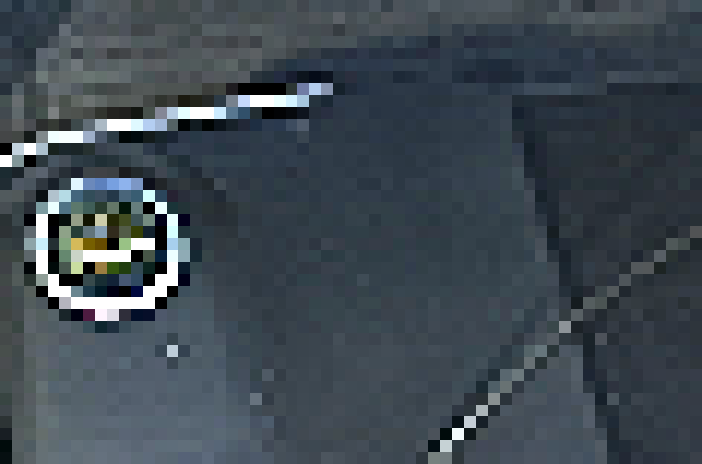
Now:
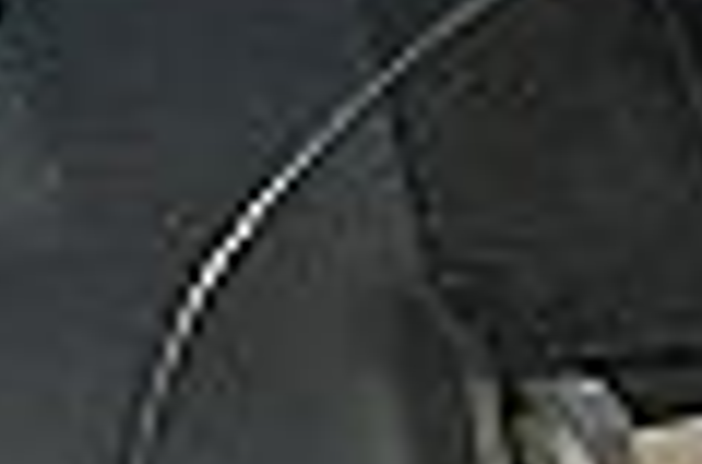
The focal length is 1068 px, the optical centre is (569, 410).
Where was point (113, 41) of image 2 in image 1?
[301, 262]
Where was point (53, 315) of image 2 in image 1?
out of view
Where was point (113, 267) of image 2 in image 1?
out of view
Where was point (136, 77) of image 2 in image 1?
[325, 296]
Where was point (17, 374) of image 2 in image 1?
out of view
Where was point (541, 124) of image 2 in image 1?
out of view
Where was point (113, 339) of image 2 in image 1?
out of view
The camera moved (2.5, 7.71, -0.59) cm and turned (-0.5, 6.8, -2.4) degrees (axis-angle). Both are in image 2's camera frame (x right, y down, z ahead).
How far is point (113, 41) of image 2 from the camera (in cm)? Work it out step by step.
Match in image 1: (301, 262)
Lens distortion: small
Corrected for the turn = (301, 262) rotated by (0.5, -6.8, 2.4) degrees = (168, 232)
Shift in y = 232 - 41 = 191 px
Pixels from centre = 232 - 410 = -178 px
Depth = (focal length * move down - pixels from centre * move ahead) / shift = (1068 * 7.71 - (-178) * (-0.59)) / 191 = (8234.28 - 105.02) / 191 = 8129.26 / 191 = 42.6 cm
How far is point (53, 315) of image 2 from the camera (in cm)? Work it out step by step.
Match in image 1: out of view, so can't triangulate
Depth: about 38.7 cm
